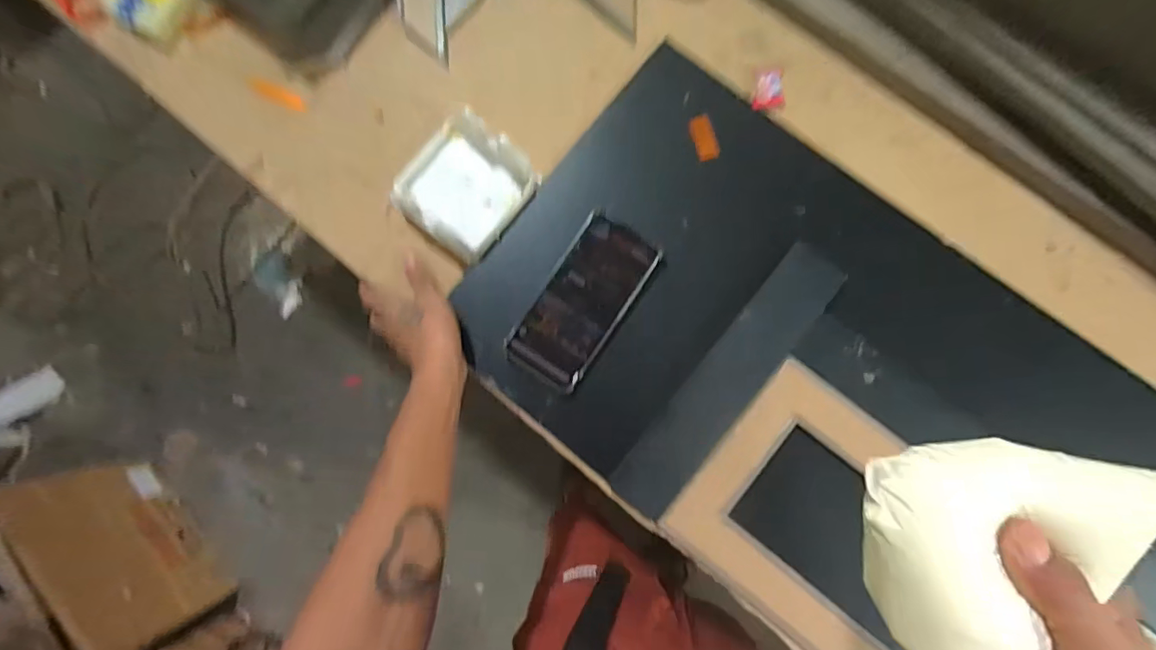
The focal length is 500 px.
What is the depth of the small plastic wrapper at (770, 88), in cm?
49.5
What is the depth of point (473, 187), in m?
0.45
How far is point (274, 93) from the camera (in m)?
0.50
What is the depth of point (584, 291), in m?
0.46
